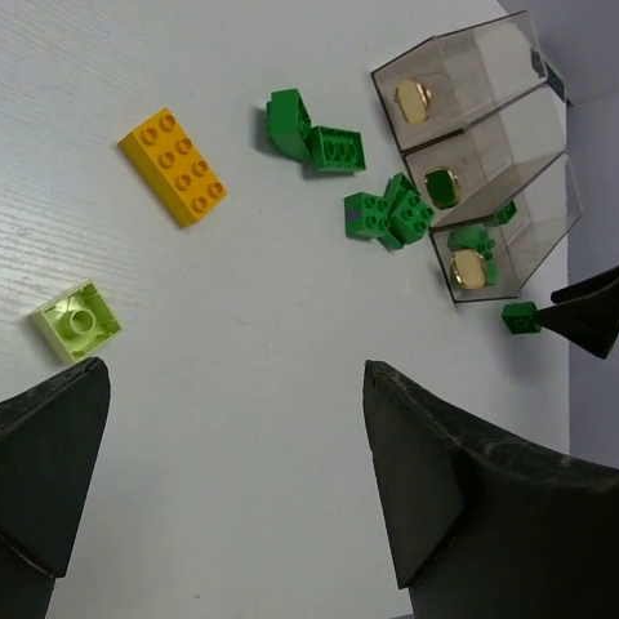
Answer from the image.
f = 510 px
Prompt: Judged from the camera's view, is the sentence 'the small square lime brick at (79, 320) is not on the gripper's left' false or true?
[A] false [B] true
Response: [A] false

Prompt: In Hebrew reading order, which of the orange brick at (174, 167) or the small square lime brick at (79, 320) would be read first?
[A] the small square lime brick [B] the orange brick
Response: [B] the orange brick

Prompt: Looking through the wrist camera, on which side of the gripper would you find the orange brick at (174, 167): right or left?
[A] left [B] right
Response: [A] left

